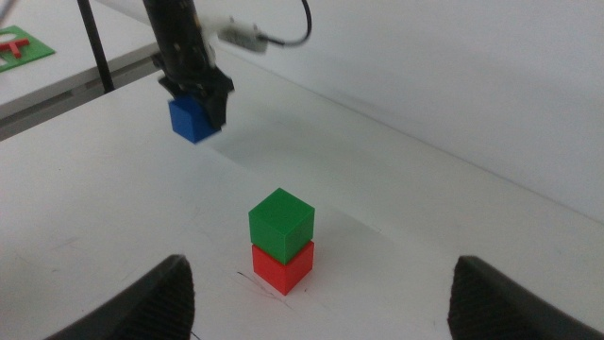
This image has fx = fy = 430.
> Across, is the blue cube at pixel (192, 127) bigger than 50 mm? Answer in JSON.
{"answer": true}
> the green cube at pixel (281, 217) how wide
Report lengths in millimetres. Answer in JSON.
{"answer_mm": 71}
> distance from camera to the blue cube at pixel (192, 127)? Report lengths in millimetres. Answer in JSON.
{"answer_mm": 580}
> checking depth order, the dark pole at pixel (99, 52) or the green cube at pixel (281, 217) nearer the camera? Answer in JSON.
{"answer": "green cube"}
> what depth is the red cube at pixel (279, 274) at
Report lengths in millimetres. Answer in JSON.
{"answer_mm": 476}
